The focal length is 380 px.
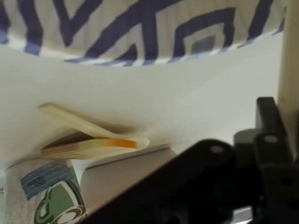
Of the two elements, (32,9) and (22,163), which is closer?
(32,9)

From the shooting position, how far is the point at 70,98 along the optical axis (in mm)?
261

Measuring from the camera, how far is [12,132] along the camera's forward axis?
294mm

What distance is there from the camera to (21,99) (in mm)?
243

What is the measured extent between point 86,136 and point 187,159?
23.8 centimetres

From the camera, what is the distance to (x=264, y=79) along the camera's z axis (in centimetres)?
32.4

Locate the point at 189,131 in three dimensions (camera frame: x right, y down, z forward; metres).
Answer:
(0.045, 0.022, 0.429)

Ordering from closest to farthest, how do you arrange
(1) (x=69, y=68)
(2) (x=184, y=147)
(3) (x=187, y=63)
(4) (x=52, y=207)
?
(1) (x=69, y=68) → (3) (x=187, y=63) → (4) (x=52, y=207) → (2) (x=184, y=147)

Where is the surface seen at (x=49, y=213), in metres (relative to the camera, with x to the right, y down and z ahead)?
(-0.084, 0.087, 0.353)

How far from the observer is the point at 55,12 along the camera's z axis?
0.134m

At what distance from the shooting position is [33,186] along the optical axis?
0.363 m

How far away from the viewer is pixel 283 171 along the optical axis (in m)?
0.097

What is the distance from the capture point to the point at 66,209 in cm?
36.1

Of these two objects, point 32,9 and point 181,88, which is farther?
point 181,88

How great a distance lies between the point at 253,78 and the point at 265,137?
0.654ft

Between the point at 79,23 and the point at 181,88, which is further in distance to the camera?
the point at 181,88

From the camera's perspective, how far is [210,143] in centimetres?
11.9

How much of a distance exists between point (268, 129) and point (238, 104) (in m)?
0.247

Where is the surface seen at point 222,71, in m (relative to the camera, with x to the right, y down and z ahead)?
(0.055, -0.030, 0.279)

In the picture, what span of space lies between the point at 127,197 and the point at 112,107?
7.77 inches

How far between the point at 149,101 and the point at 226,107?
111mm

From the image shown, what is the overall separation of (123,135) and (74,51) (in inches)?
8.13

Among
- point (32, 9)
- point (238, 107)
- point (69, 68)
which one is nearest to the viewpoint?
point (32, 9)
